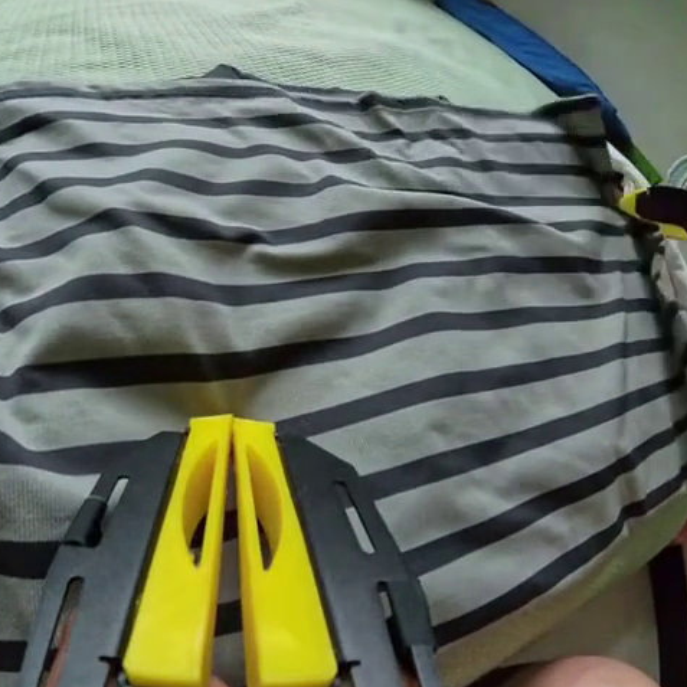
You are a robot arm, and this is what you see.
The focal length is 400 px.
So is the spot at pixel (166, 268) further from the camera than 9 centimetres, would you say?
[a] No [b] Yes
b
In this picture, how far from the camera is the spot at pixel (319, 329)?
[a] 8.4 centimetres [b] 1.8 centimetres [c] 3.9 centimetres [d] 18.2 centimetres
d
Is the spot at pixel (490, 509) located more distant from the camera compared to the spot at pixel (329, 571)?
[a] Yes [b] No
a
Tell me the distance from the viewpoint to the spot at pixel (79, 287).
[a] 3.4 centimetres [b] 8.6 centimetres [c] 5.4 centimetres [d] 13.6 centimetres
d
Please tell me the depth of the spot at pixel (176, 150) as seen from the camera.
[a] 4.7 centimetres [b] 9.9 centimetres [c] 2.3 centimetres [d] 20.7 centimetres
d
